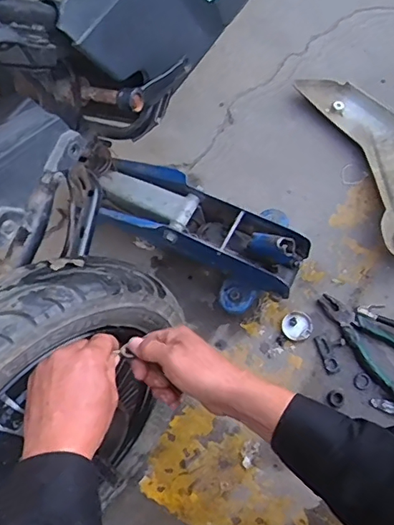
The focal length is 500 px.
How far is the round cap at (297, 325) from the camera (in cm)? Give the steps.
Opposite edges: (280, 326), (313, 326)
Actual size ≈ 5.2 cm
Size in the image = 313 - 280 = 33 px
Distance = focal length · actual size / size in the image = 500 · 5.2 / 33 = 78.8 cm
